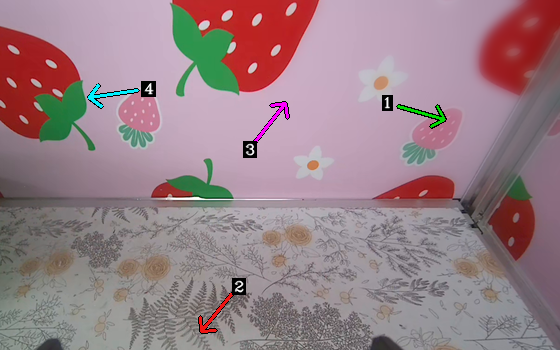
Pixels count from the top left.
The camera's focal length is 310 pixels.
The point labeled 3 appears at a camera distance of 466 mm.
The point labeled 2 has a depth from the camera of 366 mm.
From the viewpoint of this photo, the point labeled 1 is 512 mm away.
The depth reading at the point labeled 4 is 420 mm.
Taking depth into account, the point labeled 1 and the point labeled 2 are 437 mm apart.
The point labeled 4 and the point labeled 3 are 290 mm apart.
